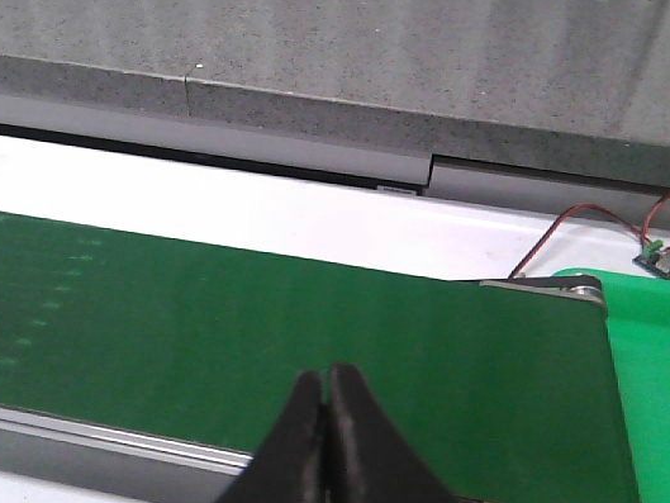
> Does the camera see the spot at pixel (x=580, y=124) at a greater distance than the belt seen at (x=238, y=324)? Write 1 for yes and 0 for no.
1
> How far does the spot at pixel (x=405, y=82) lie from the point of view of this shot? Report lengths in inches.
Close to 22.5 in.
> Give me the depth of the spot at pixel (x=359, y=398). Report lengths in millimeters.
I'd say 98 mm.
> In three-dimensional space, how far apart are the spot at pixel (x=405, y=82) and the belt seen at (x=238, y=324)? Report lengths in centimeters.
The distance is about 30.4 cm.
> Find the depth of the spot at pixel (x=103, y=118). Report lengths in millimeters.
Around 613 mm.
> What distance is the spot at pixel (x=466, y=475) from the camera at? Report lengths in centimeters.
Approximately 31.1 cm.
